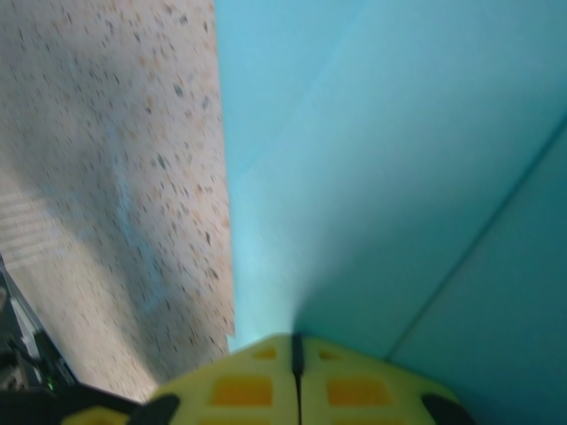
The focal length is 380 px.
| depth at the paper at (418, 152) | 6.0 cm |
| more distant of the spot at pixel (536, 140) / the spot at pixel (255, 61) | The spot at pixel (255, 61) |
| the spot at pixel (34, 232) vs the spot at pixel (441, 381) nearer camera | The spot at pixel (441, 381) |
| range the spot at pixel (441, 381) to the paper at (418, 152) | 4.2 cm |
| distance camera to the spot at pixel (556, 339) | 5.2 cm |
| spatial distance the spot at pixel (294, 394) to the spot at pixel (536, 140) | 5.2 cm |
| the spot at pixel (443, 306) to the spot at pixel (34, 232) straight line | 34.6 cm |
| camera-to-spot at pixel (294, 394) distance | 6.2 cm |
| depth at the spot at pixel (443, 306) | 6.4 cm |
